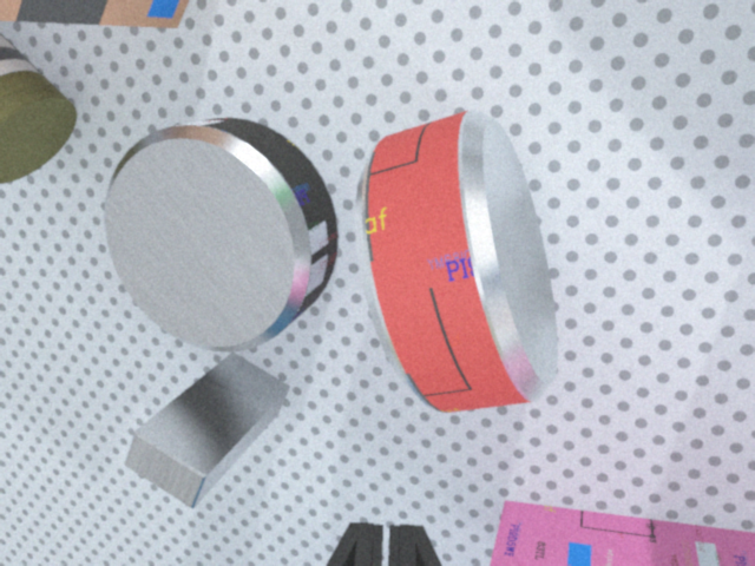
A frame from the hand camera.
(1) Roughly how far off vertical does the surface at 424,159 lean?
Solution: About 36°
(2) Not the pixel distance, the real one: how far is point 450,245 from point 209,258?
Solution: About 111 millimeters
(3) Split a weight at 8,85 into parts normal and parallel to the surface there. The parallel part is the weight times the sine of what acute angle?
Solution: About 64°
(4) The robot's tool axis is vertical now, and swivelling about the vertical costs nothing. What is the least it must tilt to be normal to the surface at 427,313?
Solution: About 4°
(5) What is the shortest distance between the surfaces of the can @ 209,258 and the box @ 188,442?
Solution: About 16 millimeters
